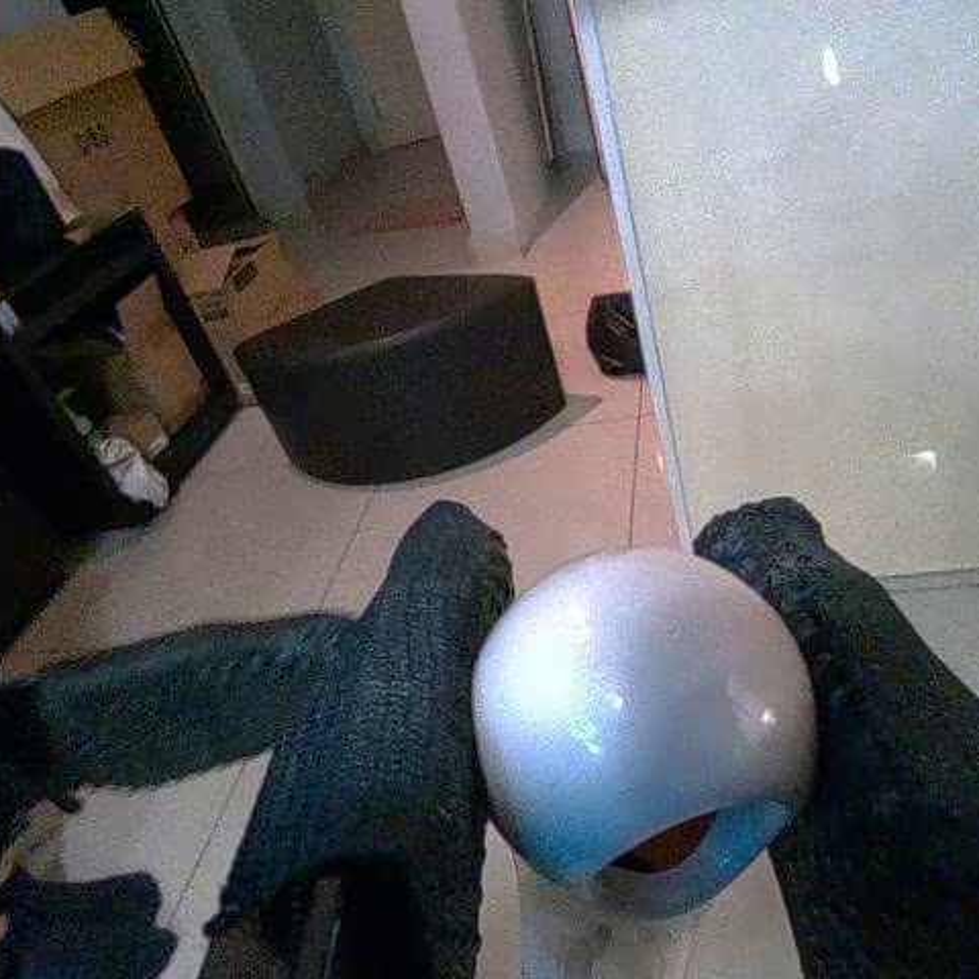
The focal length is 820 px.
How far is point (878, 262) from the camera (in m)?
0.861
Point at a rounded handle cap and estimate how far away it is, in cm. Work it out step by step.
Location: (643, 714)
Edge pixels: (517, 849), (764, 602)
Size in the image = √((764 − 517)² + (849 − 602)²) = 349 px
Physical size ≈ 2.9 cm
Depth = focal length × physical size ÷ size in the image = 820 × 2.9 ÷ 349 = 6.8 cm
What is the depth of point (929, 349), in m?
0.905
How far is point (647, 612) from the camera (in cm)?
6.8
